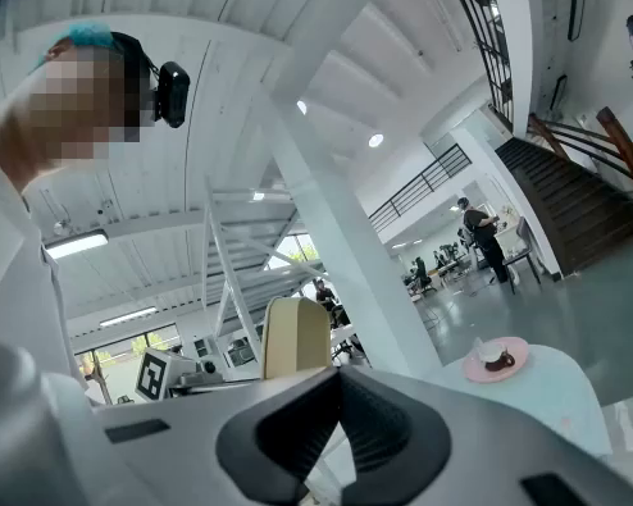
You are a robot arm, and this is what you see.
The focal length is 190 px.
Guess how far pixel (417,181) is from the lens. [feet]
The camera is 17.6 feet from pixel (417,181).
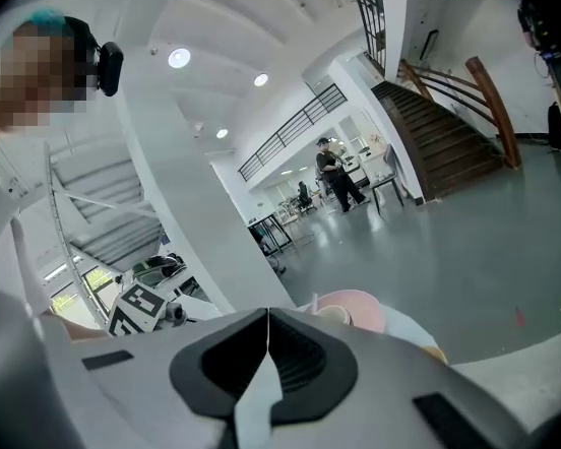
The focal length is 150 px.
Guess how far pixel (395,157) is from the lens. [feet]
The camera is 5.6 feet from pixel (395,157).
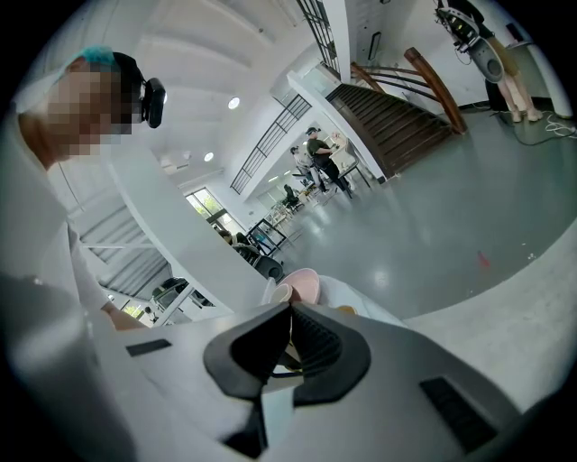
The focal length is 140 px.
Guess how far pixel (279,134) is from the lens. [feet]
The camera is 15.6 feet from pixel (279,134).
